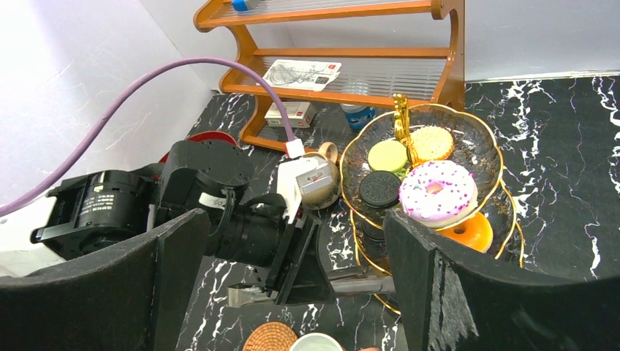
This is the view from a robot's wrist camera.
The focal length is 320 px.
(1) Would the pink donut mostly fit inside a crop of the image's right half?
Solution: yes
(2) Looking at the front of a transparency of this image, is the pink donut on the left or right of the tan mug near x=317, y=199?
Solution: right
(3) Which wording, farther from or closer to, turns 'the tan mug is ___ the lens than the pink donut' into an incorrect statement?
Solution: closer to
